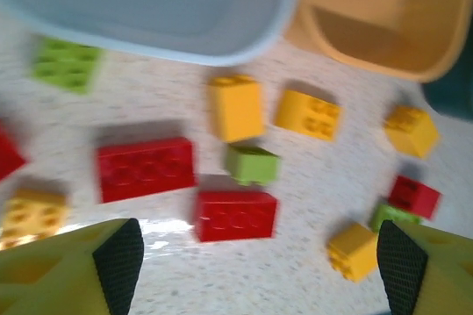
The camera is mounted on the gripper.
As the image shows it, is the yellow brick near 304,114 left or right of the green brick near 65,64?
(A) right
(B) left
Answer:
A
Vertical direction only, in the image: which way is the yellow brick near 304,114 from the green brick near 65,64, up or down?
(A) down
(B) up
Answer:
A
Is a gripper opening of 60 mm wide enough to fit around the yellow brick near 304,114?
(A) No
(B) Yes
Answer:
B
